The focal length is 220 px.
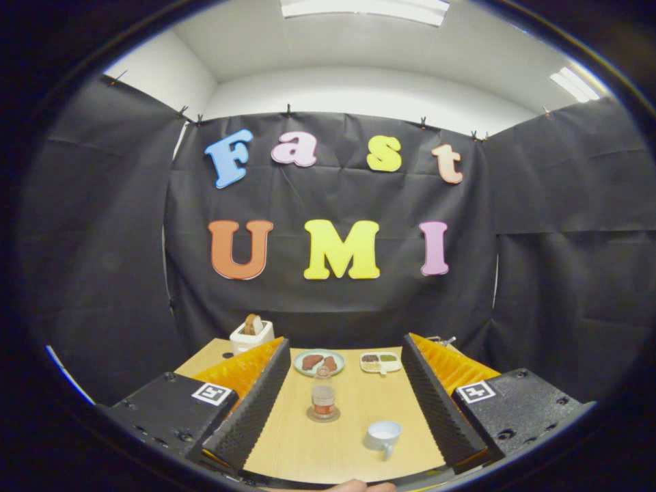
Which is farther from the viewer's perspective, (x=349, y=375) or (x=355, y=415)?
(x=349, y=375)

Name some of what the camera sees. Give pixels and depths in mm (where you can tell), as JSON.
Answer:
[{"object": "round plate", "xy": [324, 354], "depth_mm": 815}, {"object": "small white dish", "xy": [380, 362], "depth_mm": 733}, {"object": "white cup", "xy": [383, 434]}, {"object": "white toaster", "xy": [249, 342], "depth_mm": 646}, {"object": "round brown coaster", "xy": [336, 415], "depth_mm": 426}, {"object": "wooden table", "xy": [296, 444]}]

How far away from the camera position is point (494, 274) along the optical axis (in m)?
0.984

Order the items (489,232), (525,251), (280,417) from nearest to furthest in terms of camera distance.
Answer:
(280,417), (525,251), (489,232)

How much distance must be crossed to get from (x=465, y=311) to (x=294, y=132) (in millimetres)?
1404

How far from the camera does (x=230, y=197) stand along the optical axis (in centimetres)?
97.9

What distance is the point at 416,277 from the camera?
983mm

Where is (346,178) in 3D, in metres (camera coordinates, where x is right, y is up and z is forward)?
(0.085, 0.371, 1.014)

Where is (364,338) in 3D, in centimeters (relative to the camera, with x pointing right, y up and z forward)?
(16.4, -49.3, 94.7)

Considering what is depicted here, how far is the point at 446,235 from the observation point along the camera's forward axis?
1008 millimetres

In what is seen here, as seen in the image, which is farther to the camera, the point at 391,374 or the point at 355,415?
the point at 391,374

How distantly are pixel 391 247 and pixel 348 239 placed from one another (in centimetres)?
20.3

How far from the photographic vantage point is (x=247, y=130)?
100.3cm

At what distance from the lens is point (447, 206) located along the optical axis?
1.022 metres

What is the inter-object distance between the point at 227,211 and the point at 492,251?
4.570 feet

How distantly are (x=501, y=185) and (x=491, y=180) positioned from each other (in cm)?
9.0

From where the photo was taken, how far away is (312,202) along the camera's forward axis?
0.998 metres

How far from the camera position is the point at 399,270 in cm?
98.3
